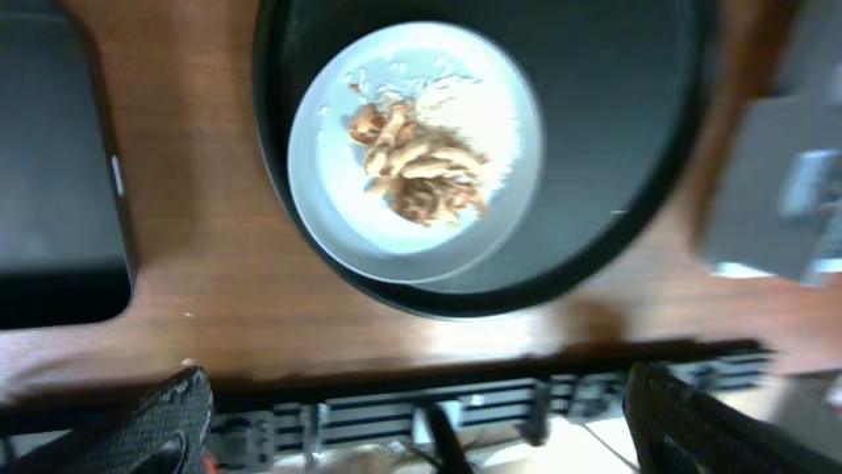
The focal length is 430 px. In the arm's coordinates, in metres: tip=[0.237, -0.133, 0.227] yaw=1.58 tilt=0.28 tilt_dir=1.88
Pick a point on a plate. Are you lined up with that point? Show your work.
Plate: pixel (329, 157)
Going straight down, the gripper lands at: (334, 169)
Offset right in the image ≈ -0.003 m
Offset up in the image ≈ 0.009 m
Image right, in the arm's axes = (cos(yaw), sin(yaw)) = (cos(1.58), sin(1.58)) = (-0.009, 1.000)
Image up, in the arm's axes = (-sin(yaw), cos(yaw)) = (-1.000, -0.009)
Move = offset right * image right + offset up * image up = -0.003 * (-0.009, 1.000) + 0.009 * (-1.000, -0.009) = (-0.009, -0.003) m
New position = tip + move = (0.237, -0.133) + (-0.009, -0.003) = (0.228, -0.136) m
Distance to move = sqrt((-0.009)^2 + (-0.003)^2) = 0.009 m
Lined up (within 0.02 m)? 0.009 < 0.02, so yes
